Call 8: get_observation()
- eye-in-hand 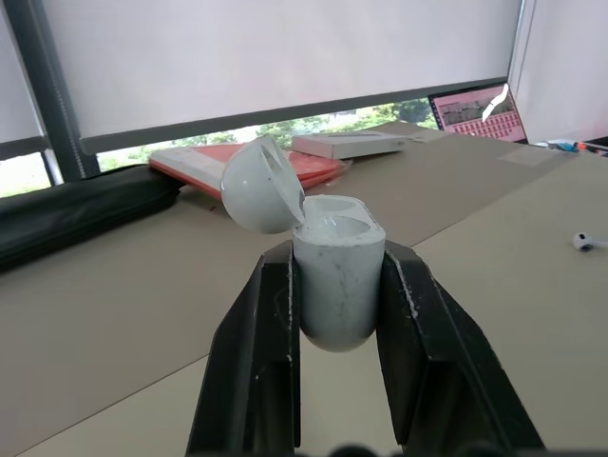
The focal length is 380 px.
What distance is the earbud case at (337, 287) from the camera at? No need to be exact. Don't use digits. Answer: eight centimetres
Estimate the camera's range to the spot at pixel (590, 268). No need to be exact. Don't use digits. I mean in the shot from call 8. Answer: twenty-nine centimetres
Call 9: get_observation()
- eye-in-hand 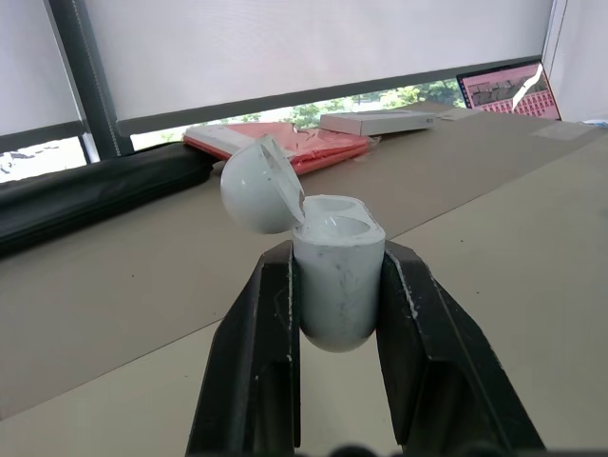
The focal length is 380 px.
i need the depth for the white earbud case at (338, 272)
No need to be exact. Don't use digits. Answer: eight centimetres
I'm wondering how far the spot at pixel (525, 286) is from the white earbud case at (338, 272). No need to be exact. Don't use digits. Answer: twenty-two centimetres
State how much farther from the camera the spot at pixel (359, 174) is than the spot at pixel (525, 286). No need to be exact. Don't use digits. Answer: twenty centimetres
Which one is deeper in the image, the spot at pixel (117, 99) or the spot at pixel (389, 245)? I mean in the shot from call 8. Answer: the spot at pixel (117, 99)
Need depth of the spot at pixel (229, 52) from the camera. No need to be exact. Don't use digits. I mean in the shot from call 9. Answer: seventy-two centimetres
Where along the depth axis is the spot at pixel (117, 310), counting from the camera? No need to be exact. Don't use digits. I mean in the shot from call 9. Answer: twenty-five centimetres
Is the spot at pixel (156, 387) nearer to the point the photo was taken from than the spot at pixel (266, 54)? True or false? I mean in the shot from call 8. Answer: true
